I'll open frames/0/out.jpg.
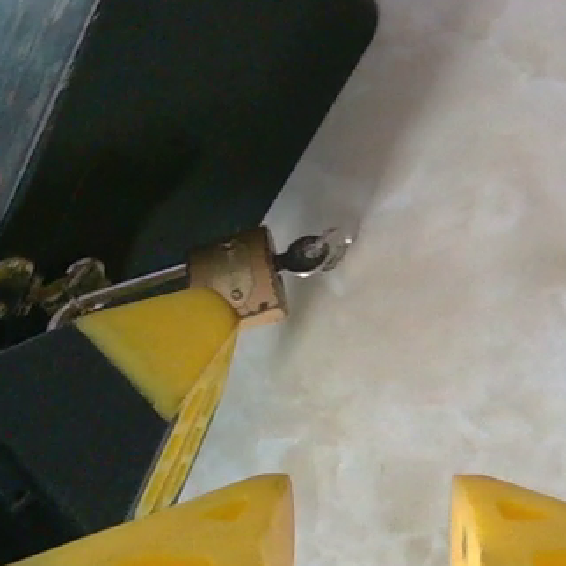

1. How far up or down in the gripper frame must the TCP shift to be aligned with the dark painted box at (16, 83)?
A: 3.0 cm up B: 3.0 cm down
A
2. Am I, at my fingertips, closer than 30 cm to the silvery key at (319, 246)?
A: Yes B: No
A
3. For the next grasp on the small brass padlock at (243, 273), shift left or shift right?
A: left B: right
A
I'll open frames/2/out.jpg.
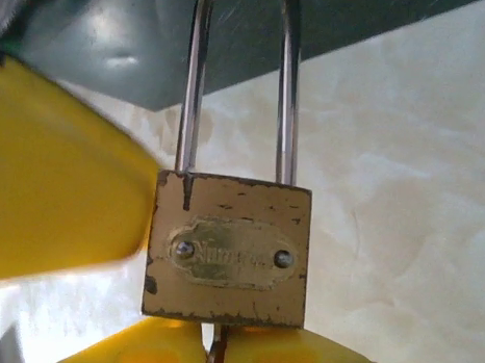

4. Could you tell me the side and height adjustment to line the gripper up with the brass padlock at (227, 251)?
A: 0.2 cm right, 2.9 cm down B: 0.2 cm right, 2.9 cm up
B
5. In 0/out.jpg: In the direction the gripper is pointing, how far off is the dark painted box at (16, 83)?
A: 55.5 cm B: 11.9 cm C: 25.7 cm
B
